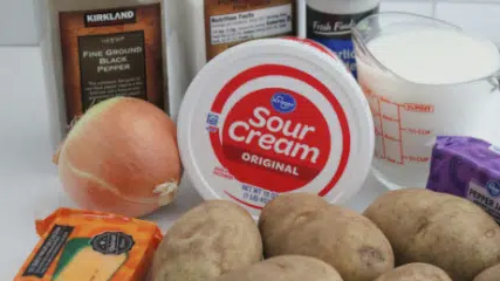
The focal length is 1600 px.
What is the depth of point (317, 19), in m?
1.019
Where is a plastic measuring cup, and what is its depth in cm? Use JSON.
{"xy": [437, 100], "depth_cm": 97.4}
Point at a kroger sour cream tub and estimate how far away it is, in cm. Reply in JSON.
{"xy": [276, 125], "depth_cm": 97.2}
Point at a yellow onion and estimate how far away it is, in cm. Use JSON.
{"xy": [121, 158], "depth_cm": 95.0}
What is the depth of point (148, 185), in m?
0.960
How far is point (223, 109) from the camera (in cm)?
97.4
